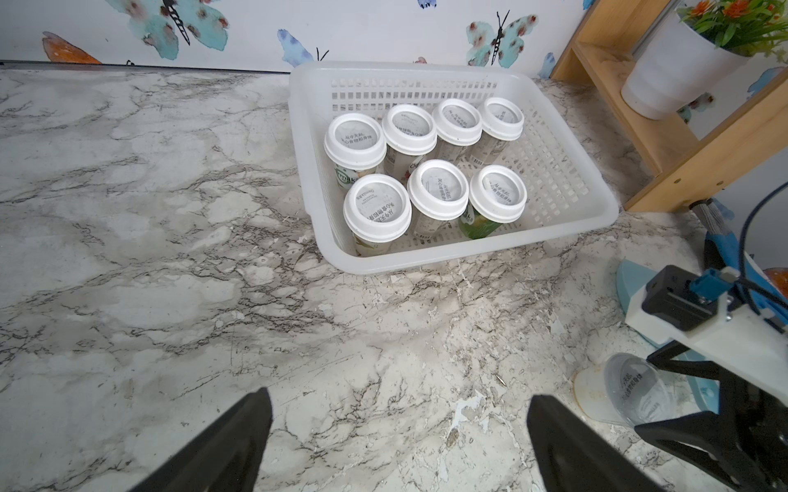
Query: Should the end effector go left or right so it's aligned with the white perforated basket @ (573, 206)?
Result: Right, as far as I can tell.
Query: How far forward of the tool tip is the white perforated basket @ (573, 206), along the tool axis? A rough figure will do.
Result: 26 centimeters from the fingertips.
